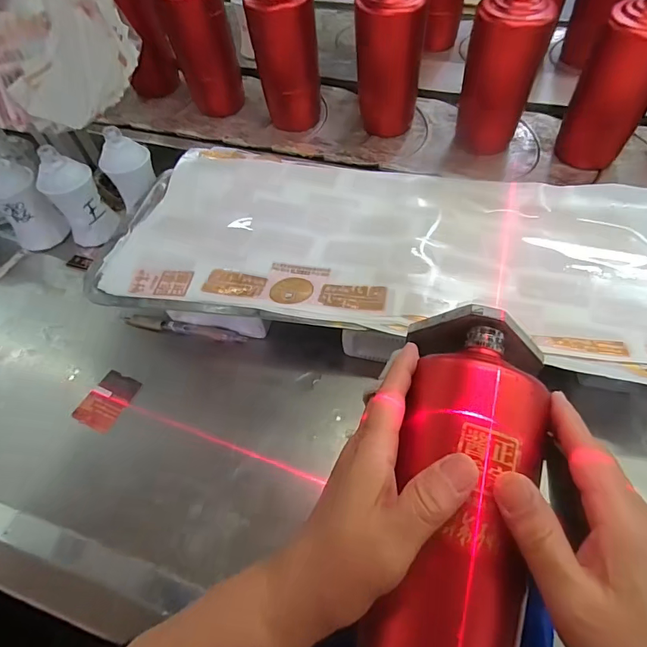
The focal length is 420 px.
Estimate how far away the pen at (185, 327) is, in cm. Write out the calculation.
Edge pixels: (124, 319), (247, 338)
Physical size across the view: about 12.8 cm
Size in the image = sqrt((247 - 124)^2 + (338 - 319)^2) = 124 px
Distance = focal length * physical size / size in the image = 420 * 12.8 / 124 = 43.4 cm
